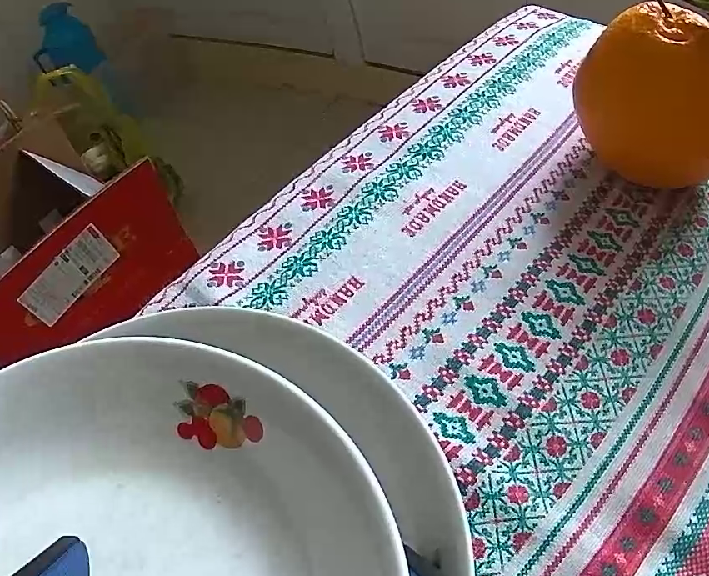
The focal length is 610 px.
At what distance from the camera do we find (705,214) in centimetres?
24.3

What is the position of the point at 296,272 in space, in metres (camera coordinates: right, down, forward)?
(-0.023, -0.006, 0.250)

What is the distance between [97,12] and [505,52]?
1562 mm

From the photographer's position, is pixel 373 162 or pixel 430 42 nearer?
pixel 373 162

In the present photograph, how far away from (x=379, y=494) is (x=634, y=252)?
16.6 cm

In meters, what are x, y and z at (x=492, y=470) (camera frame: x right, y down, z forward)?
(0.044, 0.055, 0.185)

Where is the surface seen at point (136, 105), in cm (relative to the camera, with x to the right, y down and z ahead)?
(-54.9, -50.2, 152.9)

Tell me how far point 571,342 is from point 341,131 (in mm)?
1135

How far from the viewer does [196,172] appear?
1.296 meters

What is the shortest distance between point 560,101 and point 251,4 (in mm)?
1195

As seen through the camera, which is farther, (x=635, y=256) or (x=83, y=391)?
(x=635, y=256)

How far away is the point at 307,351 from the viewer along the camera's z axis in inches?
6.71

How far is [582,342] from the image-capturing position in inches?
8.36

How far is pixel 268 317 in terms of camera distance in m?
0.178

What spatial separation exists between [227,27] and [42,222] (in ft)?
2.448

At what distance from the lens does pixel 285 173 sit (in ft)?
4.052

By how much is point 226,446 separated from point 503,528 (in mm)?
87

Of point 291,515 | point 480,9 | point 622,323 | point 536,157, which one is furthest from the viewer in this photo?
point 480,9

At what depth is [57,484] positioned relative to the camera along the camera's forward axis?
158 millimetres

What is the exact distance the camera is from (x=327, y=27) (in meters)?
1.235

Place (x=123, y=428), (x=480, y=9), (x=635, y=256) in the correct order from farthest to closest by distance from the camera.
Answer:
1. (x=480, y=9)
2. (x=635, y=256)
3. (x=123, y=428)

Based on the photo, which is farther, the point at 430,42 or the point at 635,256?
the point at 430,42

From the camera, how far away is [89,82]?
106.5 centimetres
